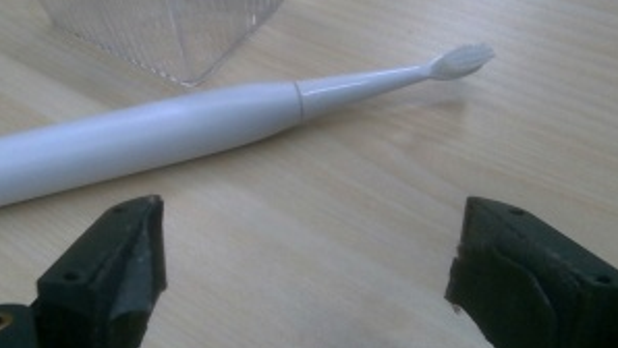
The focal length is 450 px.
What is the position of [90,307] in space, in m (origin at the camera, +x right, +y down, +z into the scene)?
(-0.031, 0.019, 0.061)

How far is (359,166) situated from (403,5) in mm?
103

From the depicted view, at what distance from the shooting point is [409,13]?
0.759 feet

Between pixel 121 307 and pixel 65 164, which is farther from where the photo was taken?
pixel 65 164

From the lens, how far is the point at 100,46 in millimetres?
215

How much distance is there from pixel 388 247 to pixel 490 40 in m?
0.121

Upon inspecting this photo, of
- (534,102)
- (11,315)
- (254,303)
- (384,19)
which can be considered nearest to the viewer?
(11,315)

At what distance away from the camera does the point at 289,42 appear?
22.0 centimetres

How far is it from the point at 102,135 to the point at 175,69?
50 mm

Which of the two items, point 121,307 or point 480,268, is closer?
point 121,307

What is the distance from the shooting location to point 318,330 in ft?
0.472

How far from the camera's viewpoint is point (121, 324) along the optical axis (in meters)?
0.070

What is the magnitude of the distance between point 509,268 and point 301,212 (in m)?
0.093

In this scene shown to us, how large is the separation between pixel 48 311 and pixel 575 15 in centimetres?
25.5

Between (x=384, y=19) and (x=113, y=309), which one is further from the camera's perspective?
(x=384, y=19)

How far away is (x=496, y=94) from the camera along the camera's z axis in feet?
0.661

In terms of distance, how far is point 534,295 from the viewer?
0.077 meters

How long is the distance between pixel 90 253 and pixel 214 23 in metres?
0.146

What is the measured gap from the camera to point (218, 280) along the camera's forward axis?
0.498ft

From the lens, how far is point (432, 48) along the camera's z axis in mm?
217

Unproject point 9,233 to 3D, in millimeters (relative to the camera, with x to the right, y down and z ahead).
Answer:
(-114, 22, 160)

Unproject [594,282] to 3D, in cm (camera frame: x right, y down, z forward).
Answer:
(4.1, 1.6, 6.9)

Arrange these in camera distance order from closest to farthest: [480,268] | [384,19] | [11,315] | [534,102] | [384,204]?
[11,315], [480,268], [384,204], [534,102], [384,19]
